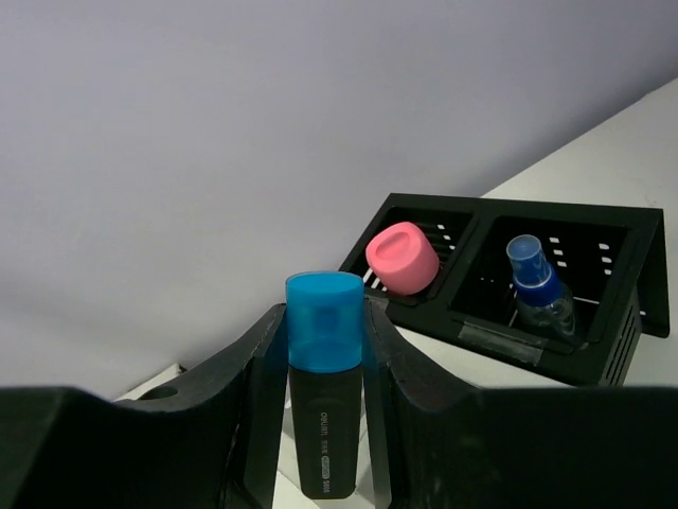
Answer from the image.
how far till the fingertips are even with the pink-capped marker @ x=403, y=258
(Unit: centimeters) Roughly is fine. 9 centimeters
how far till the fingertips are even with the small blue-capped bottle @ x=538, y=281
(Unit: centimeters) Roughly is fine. 5 centimeters
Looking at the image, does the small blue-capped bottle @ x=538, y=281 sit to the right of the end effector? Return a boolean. True
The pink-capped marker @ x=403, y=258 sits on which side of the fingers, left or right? Right
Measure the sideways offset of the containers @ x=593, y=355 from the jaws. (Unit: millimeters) Right by 119 millimeters
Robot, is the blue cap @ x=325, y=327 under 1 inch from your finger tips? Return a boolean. True
